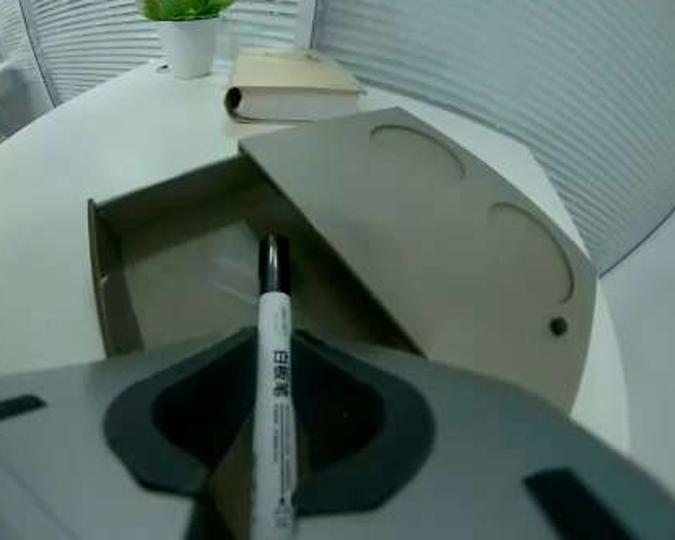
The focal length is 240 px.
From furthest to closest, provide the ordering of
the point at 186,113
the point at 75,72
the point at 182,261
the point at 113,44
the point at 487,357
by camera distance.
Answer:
the point at 75,72 > the point at 113,44 > the point at 186,113 > the point at 182,261 > the point at 487,357

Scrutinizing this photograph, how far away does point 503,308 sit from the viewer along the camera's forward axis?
0.120 m

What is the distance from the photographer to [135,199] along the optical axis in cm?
11.2

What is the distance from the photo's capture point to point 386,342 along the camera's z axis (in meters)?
0.140

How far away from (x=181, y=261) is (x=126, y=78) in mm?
434

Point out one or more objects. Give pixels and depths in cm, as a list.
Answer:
- lid (439, 225): 14.0 cm
- marker (274, 368): 11.7 cm
- open box (108, 274): 9.2 cm

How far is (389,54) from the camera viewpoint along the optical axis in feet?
1.097

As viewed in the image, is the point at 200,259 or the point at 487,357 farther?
the point at 200,259

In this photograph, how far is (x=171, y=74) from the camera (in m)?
0.272

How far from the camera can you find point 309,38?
0.306 meters

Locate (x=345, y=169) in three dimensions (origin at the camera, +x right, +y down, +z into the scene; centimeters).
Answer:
(0.7, -6.2, 14.6)

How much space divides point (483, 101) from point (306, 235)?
46.6cm

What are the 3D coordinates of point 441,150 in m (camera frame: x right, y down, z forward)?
(0.093, -0.097, 0.192)

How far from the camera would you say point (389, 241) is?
0.124m

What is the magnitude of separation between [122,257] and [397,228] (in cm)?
16.6

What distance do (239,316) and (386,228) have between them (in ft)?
0.298

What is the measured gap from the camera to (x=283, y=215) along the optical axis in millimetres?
168

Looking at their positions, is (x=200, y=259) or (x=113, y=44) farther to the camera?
(x=113, y=44)
